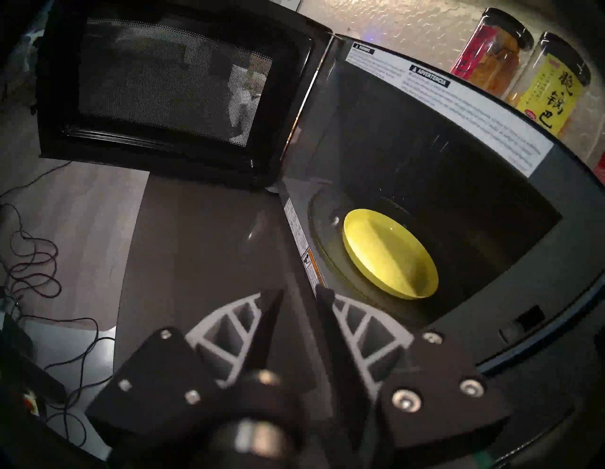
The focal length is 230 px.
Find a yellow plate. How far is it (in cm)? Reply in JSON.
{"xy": [383, 249], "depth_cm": 37.1}
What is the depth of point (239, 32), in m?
0.272
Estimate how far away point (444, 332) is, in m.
0.159
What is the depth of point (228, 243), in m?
0.345
